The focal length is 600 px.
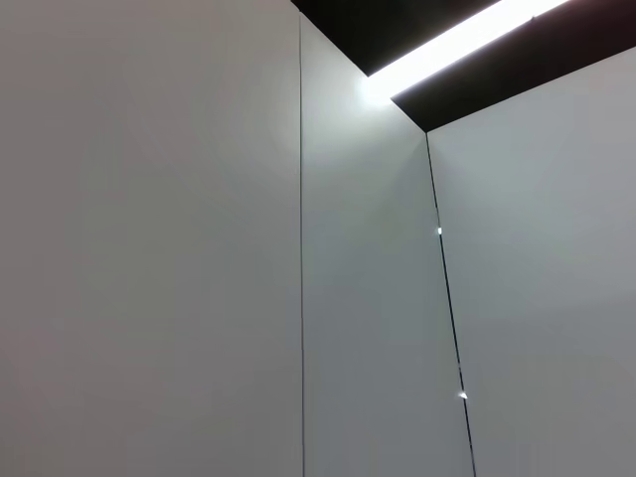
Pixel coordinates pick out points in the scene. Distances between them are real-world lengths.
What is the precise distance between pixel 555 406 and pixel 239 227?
0.552 meters

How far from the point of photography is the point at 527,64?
2.531 meters

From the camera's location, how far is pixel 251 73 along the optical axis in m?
0.710

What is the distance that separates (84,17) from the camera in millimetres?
514

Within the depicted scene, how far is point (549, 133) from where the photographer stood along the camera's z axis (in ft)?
3.419

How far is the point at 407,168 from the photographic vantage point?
3.496 ft

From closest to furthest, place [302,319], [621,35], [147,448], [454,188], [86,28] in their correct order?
[147,448] < [86,28] < [302,319] < [454,188] < [621,35]

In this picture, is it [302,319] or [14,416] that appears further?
[302,319]

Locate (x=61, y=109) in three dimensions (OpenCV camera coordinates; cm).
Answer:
(-19.1, -10.1, 46.8)

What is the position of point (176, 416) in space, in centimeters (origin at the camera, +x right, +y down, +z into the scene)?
(-10.5, 13.7, 47.5)

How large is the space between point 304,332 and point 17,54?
0.376m

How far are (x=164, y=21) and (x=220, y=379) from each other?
34.9 cm

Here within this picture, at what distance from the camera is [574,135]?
3.307ft

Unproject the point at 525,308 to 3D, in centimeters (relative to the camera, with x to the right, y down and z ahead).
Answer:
(33.4, 10.6, 95.2)

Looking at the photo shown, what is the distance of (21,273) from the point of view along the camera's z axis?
1.340ft

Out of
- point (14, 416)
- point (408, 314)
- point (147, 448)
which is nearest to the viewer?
point (14, 416)

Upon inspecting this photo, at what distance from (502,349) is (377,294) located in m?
0.264

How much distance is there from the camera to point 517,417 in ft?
2.946

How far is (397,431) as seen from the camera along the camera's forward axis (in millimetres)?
761

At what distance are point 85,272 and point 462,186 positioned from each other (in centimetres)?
82.0

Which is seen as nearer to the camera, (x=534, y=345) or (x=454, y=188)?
(x=534, y=345)

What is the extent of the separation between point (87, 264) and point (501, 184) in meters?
0.804
